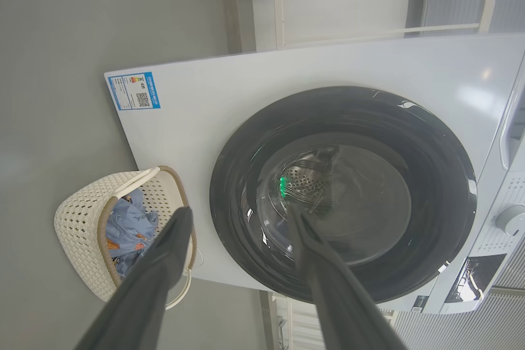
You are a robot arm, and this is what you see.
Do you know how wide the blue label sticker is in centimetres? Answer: 6.5 centimeters
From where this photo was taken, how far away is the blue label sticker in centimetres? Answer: 44.6 centimeters
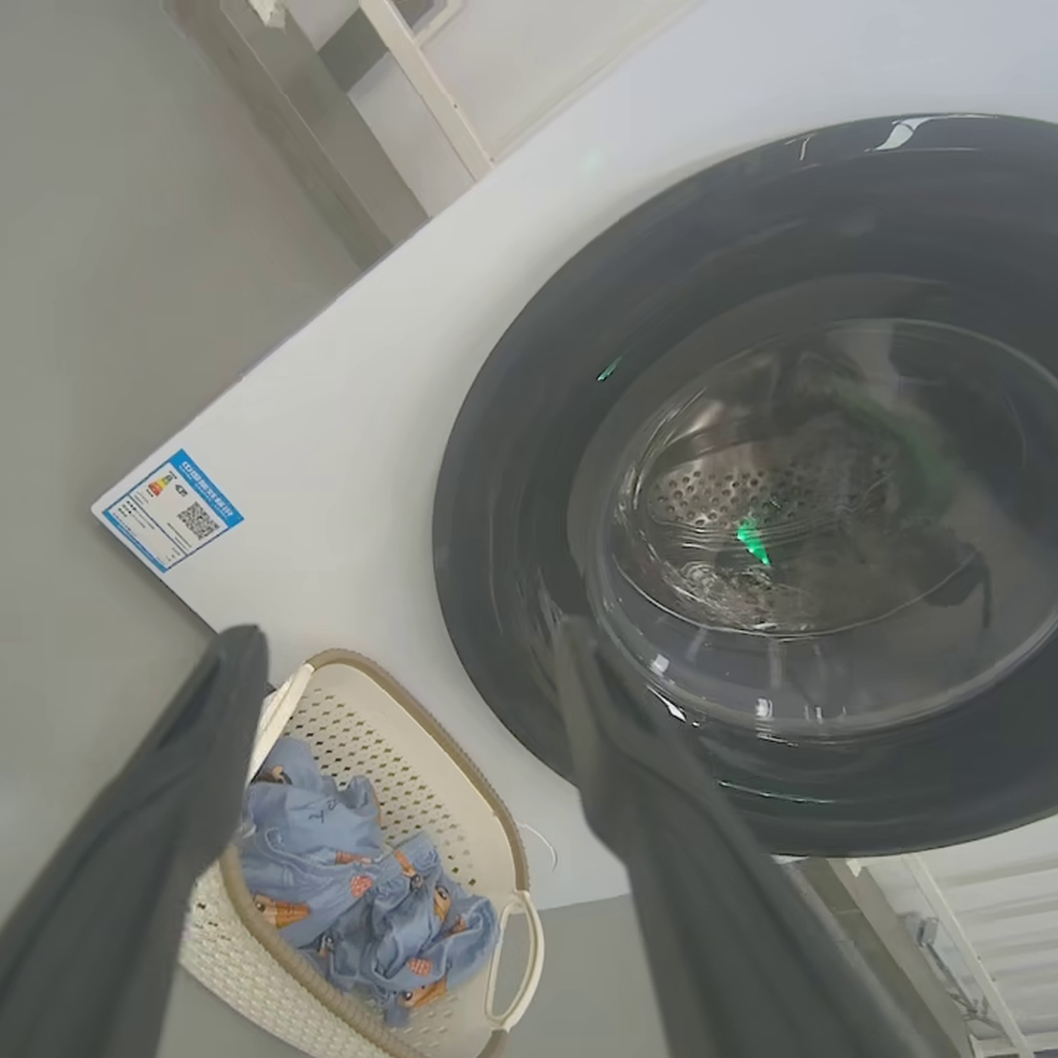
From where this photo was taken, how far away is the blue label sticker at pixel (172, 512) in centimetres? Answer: 52.4 centimeters
